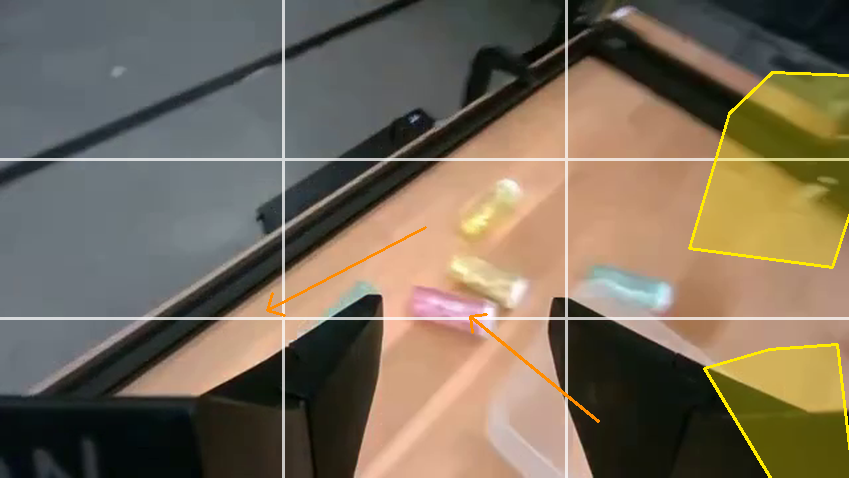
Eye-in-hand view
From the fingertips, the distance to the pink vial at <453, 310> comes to 213 mm.
